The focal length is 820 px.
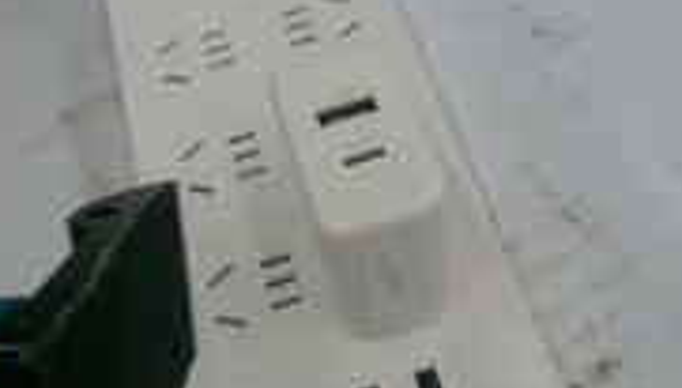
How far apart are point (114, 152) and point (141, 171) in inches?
1.84

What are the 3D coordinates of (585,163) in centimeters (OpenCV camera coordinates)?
(7.4, -0.9, 24.6)

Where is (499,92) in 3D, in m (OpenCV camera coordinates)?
(0.051, -0.032, 0.265)

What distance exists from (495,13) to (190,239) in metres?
0.138

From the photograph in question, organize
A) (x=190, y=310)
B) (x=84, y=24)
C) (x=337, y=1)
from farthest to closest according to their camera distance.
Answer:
(x=84, y=24) → (x=337, y=1) → (x=190, y=310)

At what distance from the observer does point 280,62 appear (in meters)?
0.244

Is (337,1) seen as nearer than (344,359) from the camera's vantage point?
No

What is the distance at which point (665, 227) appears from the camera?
23.0cm

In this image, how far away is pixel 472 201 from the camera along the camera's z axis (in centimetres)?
20.7

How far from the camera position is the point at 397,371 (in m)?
0.184

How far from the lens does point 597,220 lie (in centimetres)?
23.5

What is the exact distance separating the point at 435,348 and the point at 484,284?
2.0 centimetres

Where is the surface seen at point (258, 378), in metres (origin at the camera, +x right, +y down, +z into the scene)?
(-0.019, 0.043, 0.188)

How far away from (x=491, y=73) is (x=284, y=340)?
12.4 cm

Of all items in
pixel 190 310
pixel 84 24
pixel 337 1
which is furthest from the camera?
pixel 84 24

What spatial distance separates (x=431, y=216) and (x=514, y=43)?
12.8cm

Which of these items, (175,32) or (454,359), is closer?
(454,359)

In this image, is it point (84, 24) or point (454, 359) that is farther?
point (84, 24)

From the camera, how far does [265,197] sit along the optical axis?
0.217 meters

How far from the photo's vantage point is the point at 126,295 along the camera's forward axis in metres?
0.097

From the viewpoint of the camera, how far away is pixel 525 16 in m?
0.282

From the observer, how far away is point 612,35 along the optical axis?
0.272 meters
